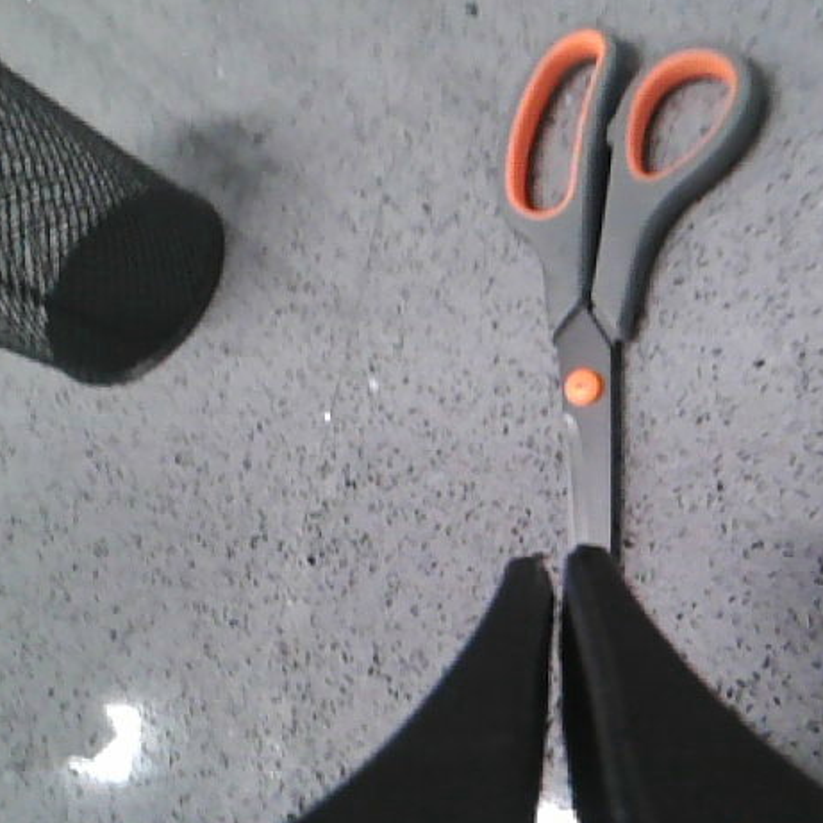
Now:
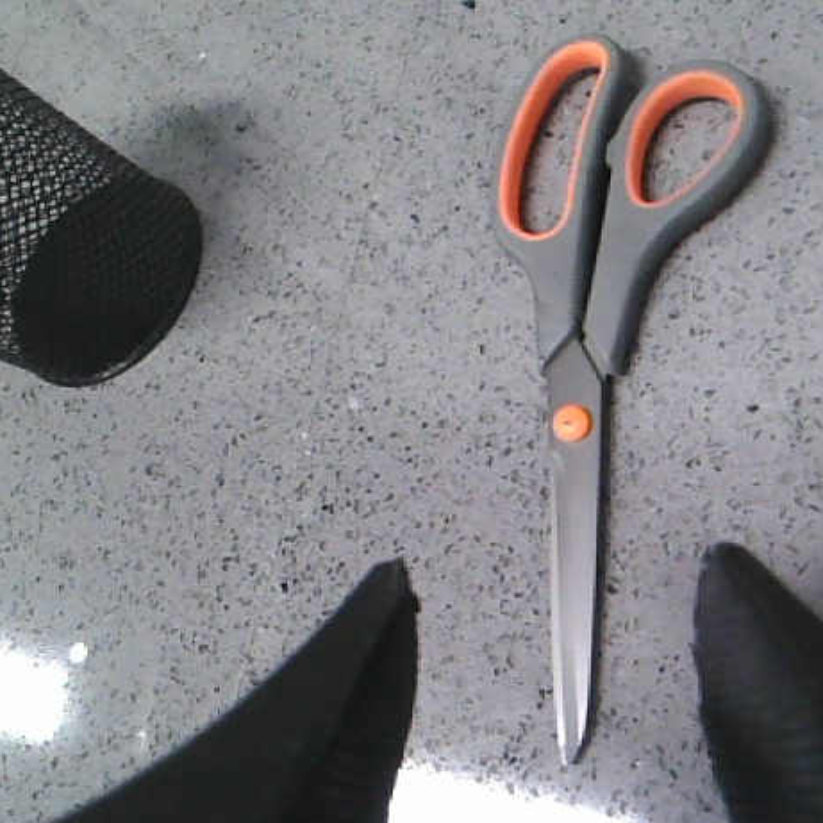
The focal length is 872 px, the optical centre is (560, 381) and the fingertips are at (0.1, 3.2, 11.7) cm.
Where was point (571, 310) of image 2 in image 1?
[579, 281]
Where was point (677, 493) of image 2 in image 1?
[688, 448]
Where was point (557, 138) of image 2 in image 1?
[561, 124]
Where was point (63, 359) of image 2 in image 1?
[94, 360]
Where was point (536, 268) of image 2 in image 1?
[544, 245]
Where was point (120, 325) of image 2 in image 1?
[148, 325]
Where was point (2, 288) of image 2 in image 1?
[37, 292]
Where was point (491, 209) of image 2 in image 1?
[499, 194]
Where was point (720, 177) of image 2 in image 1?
[717, 148]
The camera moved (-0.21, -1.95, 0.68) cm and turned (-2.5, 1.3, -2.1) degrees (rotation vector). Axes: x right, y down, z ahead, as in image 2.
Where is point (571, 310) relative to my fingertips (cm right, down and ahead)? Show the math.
Match in image 1: (579, 281)
Lens distortion: small
With the camera's turn undone = (579, 281) rotated by (2.5, -1.3, 2.1) degrees = (564, 243)
Parallax in y = 243 − 310 = -67 px
Pixels from centre = 243 − 381 = -138 px
Depth = (focal length × move down − pixels from centre × move ahead) ÷ parallax = (872 × (-1.95) − (-138) × 0.68) ÷ (-67) = (-1700.4 − (-93.84)) ÷ (-67) = -1606.56 ÷ (-67) = 24.0 cm
Right of the camera = (x − centre x) × depth ÷ focal length = (571 − 560) × 24.0 ÷ 872 = 0.3 cm
Down from the camera = (y − centre y) × depth ÷ focal length = (310 − 381) × 24.0 ÷ 872 = -2.0 cm
Offset = (right, down, depth) − fingertips = (0.3, -2.0, 24.0) − (0.1, 3.2, 11.7) = (0.2, -5.2, 12.3) cm
Between the fingers? no
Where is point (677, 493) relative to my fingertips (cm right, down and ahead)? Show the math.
Match in image 1: (688, 448)
Lens distortion: small
With the camera's turn undone = (688, 448) rotated by (2.5, -1.3, 2.1) degrees = (666, 414)
Parallax in y = 414 − 493 = -79 px
Pixels from centre = 414 − 381 = 33 px
Depth = (focal length × move down − pixels from centre × move ahead) ÷ parallax = (872 × (-1.95) − 33 × 0.68) ÷ (-79) = (-1700.4 − 22.44) ÷ (-79) = -1722.84 ÷ (-79) = 21.8 cm
Right of the camera = (x − centre x) × depth ÷ focal length = (677 − 560) × 21.8 ÷ 872 = 2.9 cm
Down from the camera = (y − centre y) × depth ÷ focal length = (493 − 381) × 21.8 ÷ 872 = 2.8 cm
Offset = (right, down, depth) − fingertips = (2.9, 2.8, 21.8) − (0.1, 3.2, 11.7) = (2.8, -0.4, 10.1) cm
Between the fingers? no
